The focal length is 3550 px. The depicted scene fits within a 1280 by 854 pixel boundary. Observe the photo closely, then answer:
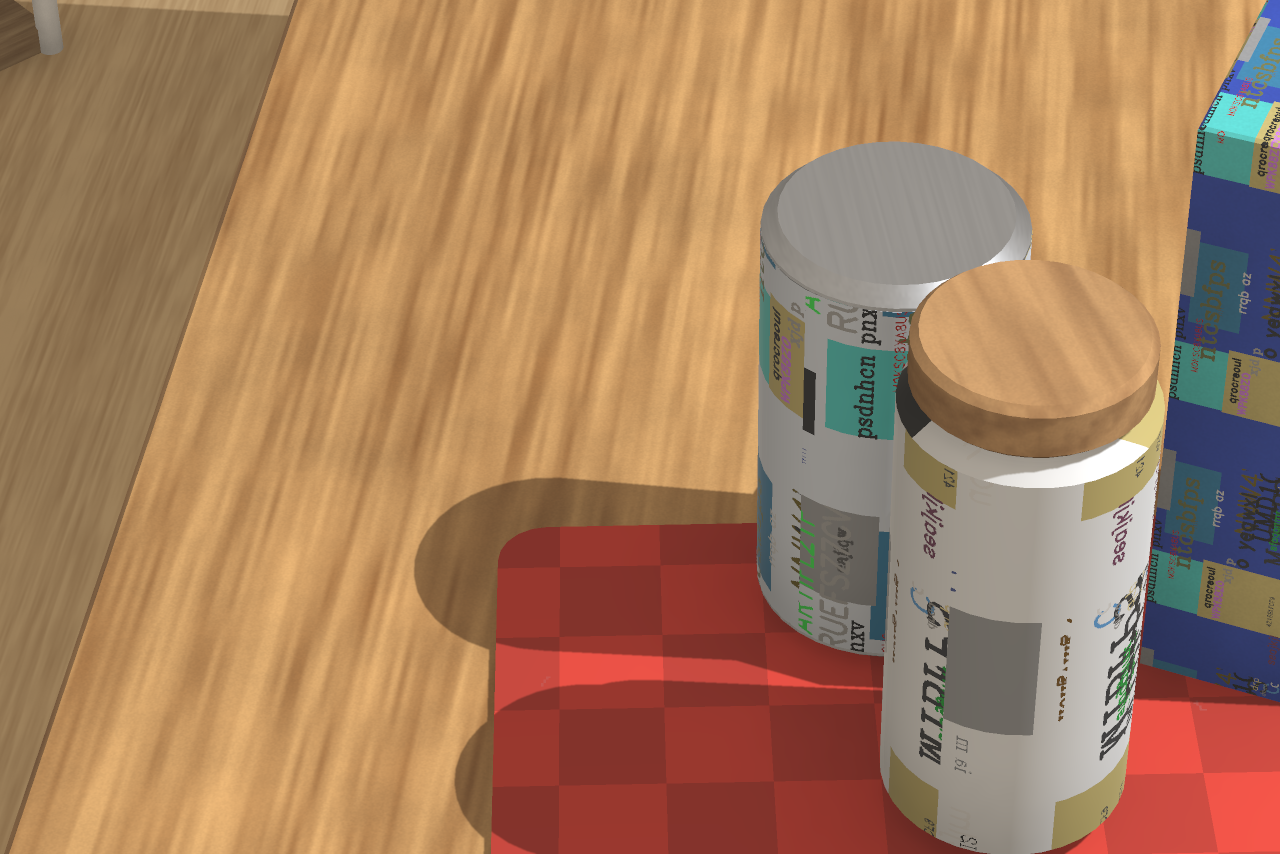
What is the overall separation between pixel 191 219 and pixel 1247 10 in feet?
3.735

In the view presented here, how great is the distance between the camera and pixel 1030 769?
0.838 meters

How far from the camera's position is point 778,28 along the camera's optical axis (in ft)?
3.752

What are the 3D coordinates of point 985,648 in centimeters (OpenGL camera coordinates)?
(7.9, -5.1, -81.4)

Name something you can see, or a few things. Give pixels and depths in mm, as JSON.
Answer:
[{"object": "jar", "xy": [1018, 554], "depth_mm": 793}]

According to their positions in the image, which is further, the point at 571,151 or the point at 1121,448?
the point at 571,151

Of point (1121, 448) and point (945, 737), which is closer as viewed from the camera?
point (1121, 448)

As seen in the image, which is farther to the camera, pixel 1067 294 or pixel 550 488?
pixel 550 488

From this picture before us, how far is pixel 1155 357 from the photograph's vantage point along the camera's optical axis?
2.575 ft

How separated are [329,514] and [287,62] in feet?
0.718

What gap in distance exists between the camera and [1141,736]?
2.936ft

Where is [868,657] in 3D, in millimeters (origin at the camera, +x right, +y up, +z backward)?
(59, -60, -918)

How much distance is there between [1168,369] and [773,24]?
0.207 m

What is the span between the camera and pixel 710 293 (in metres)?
1.039

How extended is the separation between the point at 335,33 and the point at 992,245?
356 millimetres

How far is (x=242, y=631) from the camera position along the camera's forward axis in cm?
93.2

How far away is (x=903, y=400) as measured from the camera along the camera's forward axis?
80.1cm

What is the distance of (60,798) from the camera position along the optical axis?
34.93 inches
